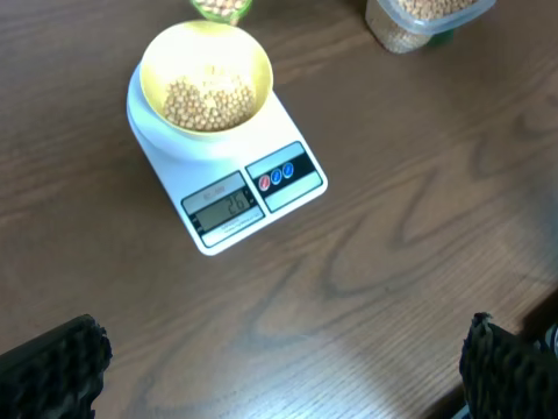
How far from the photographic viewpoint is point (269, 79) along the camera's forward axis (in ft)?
1.157

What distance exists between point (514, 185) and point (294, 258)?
11.30 inches

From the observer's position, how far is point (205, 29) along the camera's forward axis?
360mm

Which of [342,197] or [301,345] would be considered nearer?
[301,345]

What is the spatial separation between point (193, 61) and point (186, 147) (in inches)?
3.59

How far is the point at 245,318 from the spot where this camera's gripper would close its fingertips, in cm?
28.5

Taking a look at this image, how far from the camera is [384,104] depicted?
1.497 ft

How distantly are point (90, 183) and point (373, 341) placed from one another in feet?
1.075

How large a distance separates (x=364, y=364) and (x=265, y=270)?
13.5 cm

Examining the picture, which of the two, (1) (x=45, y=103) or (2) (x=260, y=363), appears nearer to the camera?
(2) (x=260, y=363)

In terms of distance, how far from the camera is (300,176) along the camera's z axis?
1.304 ft

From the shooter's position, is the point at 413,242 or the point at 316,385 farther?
the point at 413,242

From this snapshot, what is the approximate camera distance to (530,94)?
1.606 feet

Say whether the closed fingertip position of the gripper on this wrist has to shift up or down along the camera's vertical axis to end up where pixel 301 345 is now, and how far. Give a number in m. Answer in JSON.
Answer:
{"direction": "down", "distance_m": 0.099}

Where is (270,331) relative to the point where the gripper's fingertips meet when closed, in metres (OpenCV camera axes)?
(-0.010, 0.085, 0.273)

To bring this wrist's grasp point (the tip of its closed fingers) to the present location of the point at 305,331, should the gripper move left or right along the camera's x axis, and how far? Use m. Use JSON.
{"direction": "right", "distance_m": 0.024}

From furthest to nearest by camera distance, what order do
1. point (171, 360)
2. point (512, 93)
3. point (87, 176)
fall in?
point (512, 93)
point (87, 176)
point (171, 360)

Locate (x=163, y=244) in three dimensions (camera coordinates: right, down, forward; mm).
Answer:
(-114, 35, 378)

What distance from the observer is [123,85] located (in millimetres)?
420

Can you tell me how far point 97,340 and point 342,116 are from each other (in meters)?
0.396

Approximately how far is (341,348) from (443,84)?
1.143 ft

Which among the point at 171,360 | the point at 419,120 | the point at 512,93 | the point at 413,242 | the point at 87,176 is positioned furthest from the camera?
the point at 512,93

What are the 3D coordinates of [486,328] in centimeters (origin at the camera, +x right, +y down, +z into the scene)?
(4.8, 2.8, 8.6)

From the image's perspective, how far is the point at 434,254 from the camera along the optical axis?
411 mm

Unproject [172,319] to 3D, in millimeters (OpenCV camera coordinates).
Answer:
(-101, 104, 360)

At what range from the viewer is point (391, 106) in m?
0.456

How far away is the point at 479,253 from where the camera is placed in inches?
16.48
